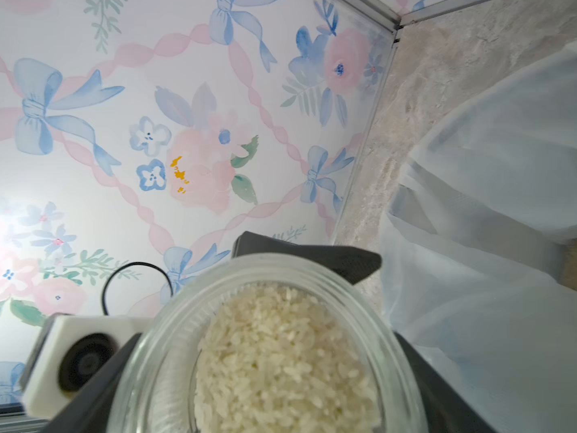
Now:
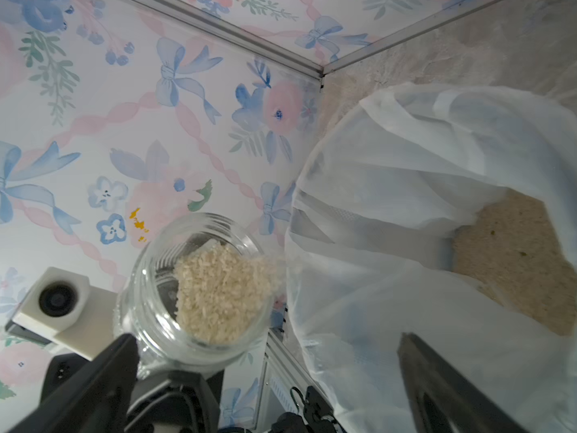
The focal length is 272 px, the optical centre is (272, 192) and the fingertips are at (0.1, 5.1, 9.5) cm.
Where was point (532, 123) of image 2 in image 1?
out of view
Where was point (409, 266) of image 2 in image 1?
[537, 278]
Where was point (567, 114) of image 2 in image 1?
out of view
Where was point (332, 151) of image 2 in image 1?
[489, 116]
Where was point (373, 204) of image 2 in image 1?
[514, 195]
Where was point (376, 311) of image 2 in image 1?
[486, 326]
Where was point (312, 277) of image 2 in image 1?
[415, 275]
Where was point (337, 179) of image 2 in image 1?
[479, 156]
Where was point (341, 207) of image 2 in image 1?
[467, 193]
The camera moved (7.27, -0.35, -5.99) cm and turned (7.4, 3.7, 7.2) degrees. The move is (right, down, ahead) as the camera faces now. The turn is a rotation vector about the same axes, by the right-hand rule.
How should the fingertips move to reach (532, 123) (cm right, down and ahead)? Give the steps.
Same point in image 1: out of view, so can't triangulate
Depth by eye: about 13.8 cm
Right of the camera: about 13.2 cm
Down from the camera: about -3.3 cm
Offset = (right, down, depth) - fingertips = (13.2, -3.3, 13.8) - (0.1, 5.1, 9.5) = (13.1, -8.4, 4.3) cm
Would closing now pinch that exact spot? no
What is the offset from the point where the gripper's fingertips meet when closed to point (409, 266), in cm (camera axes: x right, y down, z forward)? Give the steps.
Same point in image 1: (537, 278)
Lens distortion: small
Corrected for the turn = (537, 278) rotated by (-7.4, -3.7, -7.2) degrees = (525, 279)
Disparity in x = 525 - 409 = 116 px
Pixels from centre = 525 - 272 = 253 px
Depth = (focal length * move right - pixels from centre * move ahead) / disparity = (272 * 7.27 - 253 * (-5.99)) / 116 = (1977.44 - (-1515.47)) / 116 = 3492.91 / 116 = 30.1 cm
Right of the camera: about 15.2 cm
Down from the camera: about 7.6 cm
Offset = (right, down, depth) - fingertips = (15.2, 7.6, 30.1) - (0.1, 5.1, 9.5) = (15.1, 2.5, 20.6) cm
Would closing now pinch that exact spot? no
